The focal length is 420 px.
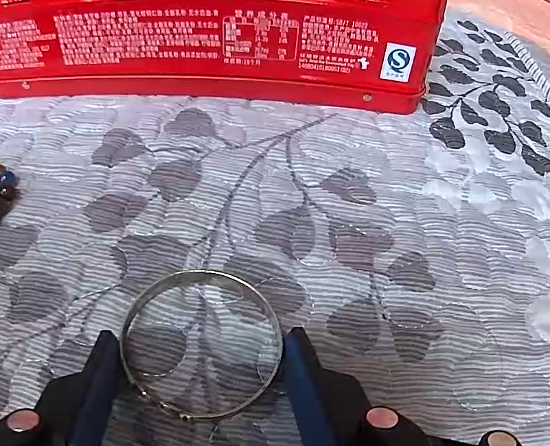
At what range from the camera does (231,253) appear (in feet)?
0.475

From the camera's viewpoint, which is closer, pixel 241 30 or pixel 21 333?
pixel 21 333

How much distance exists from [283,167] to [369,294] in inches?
2.56

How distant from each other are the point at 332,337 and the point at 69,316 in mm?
85

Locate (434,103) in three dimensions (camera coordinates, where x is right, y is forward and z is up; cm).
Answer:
(9.2, 22.0, 6.6)

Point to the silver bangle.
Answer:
[202,344]

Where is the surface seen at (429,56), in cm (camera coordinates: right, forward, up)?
(7.7, 18.5, 7.9)

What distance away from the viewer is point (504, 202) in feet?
0.573

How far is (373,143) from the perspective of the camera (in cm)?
19.1

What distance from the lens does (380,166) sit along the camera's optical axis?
0.182m

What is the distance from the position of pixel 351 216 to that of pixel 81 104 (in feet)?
0.467

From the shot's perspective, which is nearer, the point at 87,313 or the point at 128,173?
the point at 87,313

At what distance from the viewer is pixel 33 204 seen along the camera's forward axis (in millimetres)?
149

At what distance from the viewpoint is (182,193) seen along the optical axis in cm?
16.0

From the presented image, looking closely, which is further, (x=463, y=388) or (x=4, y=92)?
(x=4, y=92)

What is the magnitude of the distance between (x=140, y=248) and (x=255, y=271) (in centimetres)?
4.1

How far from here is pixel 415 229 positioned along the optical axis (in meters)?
0.159

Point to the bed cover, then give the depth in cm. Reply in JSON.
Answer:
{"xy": [441, 278], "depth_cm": 14.6}

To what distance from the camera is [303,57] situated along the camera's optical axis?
0.606 feet
